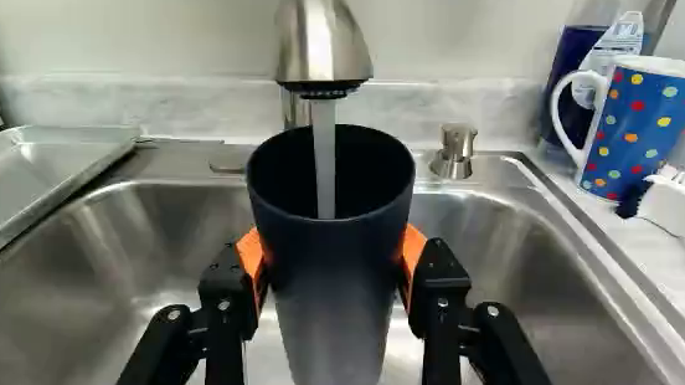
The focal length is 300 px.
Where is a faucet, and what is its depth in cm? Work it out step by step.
Pixel: (452, 160)
Edge pixels: (449, 177), (456, 123)
Span in the image = √((456 − 449)² + (177 − 123)²) = 54 px
True span ≈ 6.8 cm
Depth = focal length × true span / span in the image = 300 × 6.8 / 54 = 37.8 cm
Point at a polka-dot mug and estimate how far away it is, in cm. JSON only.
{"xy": [650, 96], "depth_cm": 26.9}
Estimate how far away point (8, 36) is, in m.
0.45
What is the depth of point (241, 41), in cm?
43.2
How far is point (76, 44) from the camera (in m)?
0.45
